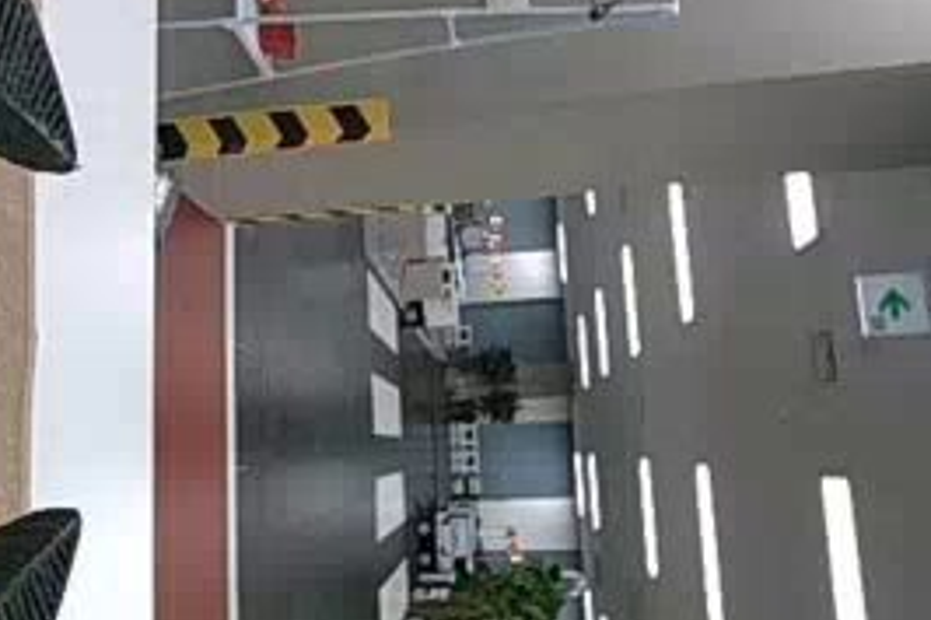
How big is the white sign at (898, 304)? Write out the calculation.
True size ~ 22.7 cm
Opposite edges: (860, 307), (926, 303)
Size in pixels = sqrt((926 - 860)**2 + (307 - 303)**2) = 66 px
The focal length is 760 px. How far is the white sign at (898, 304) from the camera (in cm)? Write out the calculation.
Depth = focal length * true size / size in pixels = 760 * 22.7 / 66 = 261.4 cm
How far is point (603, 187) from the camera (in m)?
2.806
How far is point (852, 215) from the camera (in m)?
3.411
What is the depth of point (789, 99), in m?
2.156
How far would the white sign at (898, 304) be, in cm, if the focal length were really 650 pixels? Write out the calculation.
Depth = focal length * true size / size in pixels = 650 * 22.7 / 66 = 223.6 cm
